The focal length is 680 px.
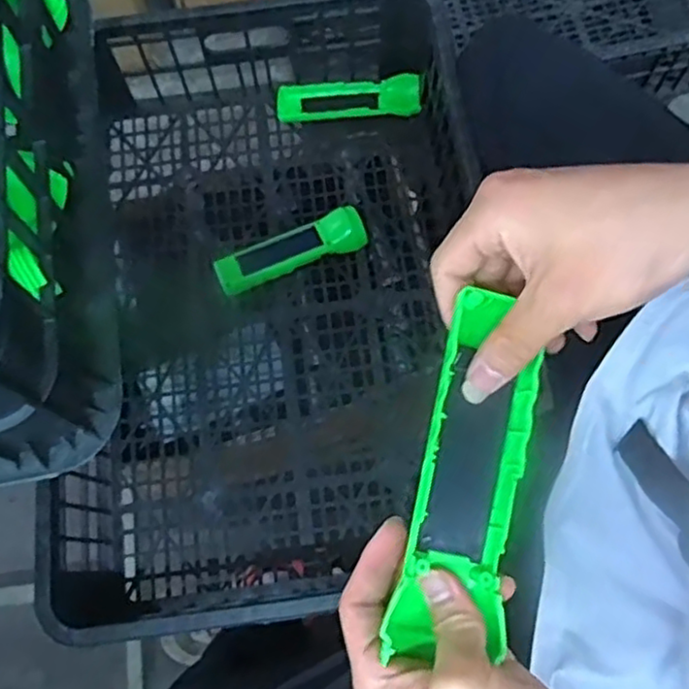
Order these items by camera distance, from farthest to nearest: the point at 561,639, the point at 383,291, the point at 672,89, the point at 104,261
1. the point at 672,89
2. the point at 383,291
3. the point at 561,639
4. the point at 104,261

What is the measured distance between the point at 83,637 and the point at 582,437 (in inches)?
15.74

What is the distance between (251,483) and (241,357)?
0.459 ft

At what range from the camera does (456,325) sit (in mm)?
298

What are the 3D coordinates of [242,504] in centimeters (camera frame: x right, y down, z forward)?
(-10.2, 15.9, 67.6)

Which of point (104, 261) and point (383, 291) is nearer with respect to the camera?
point (104, 261)

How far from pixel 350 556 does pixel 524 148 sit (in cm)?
41.0

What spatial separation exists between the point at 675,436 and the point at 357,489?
33.6cm

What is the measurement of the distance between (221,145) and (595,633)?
65.0cm

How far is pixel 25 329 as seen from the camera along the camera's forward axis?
0.287m

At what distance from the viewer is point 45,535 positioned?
0.565 metres

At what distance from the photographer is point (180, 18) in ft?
2.340

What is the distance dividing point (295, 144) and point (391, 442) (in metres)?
0.374

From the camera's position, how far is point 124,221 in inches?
30.72

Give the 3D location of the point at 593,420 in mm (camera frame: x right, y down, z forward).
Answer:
(165, 51, 453)

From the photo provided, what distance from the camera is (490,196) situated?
11.05 inches

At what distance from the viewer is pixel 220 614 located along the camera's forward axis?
52.4 centimetres

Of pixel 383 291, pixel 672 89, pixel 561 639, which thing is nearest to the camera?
pixel 561 639

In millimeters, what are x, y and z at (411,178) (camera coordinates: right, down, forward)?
(78, -192, 790)

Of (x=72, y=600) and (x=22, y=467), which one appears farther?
(x=72, y=600)

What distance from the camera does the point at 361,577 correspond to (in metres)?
0.300

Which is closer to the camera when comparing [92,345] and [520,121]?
[92,345]

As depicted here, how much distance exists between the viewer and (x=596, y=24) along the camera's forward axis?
1.167m
